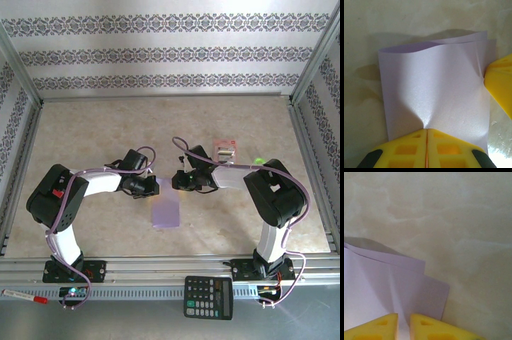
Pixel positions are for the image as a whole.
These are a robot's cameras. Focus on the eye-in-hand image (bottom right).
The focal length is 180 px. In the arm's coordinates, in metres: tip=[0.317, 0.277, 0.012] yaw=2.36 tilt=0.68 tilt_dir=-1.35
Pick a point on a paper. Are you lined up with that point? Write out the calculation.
Paper: pixel (372, 284)
Spot straight below the gripper: (408, 320)
Gap right in the image ≈ -0.023 m
Gap up in the image ≈ 0.016 m
Image right, in the arm's axes = (cos(yaw), sin(yaw)) = (cos(2.36), sin(2.36)) = (-0.710, 0.704)
Image up, in the arm's axes = (-sin(yaw), cos(yaw)) = (-0.704, -0.710)
Move = gap right × image right + gap up × image up = -0.023 × (-0.710, 0.704) + 0.016 × (-0.704, -0.710) = (0.005, -0.028) m
New position = tip + move = (0.317, 0.277) + (0.005, -0.028) = (0.322, 0.249) m
Distance to move = √(0.005² + (-0.028)²) = 0.028 m
Lined up (within 0.02 m)? 0.028 ≥ 0.02, so no
